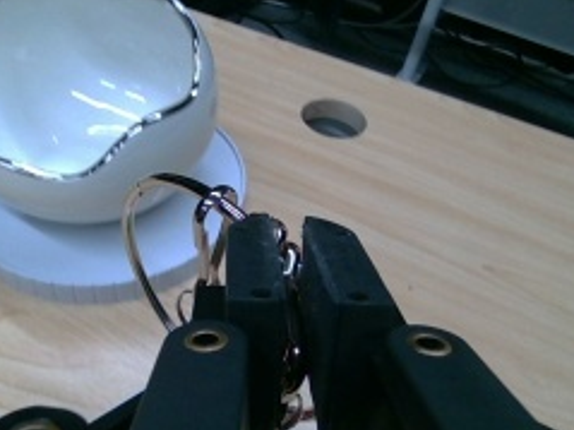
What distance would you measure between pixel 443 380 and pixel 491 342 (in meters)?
0.23

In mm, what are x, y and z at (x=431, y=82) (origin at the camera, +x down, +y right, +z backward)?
(-426, 463, -1760)

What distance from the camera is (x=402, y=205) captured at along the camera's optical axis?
1.126 feet

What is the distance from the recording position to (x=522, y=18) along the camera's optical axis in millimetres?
1487

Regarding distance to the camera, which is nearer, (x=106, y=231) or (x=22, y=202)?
(x=22, y=202)

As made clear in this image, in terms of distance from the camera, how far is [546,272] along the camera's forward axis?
0.32 meters

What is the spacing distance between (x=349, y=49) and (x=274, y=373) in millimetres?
1859

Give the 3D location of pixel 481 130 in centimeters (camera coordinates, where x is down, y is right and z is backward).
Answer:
(-6.4, 14.8, -41.7)

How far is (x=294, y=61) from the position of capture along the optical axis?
453 mm

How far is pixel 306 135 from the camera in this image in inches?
14.99

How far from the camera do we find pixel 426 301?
11.44 inches

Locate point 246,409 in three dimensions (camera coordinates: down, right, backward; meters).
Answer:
(0.024, -0.005, -0.063)

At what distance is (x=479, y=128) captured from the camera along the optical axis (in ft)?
1.37

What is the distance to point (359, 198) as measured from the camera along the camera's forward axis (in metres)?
0.34

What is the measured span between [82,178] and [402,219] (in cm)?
19.7

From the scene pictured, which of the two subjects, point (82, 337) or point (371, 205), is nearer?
point (82, 337)

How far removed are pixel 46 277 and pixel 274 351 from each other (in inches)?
8.06

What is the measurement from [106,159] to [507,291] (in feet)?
0.75

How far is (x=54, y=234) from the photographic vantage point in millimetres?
266

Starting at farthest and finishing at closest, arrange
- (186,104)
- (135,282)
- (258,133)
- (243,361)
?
(258,133) > (135,282) > (186,104) > (243,361)

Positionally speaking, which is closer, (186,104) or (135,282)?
(186,104)

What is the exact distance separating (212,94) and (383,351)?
0.658 ft

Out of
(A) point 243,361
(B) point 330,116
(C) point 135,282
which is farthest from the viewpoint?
(B) point 330,116
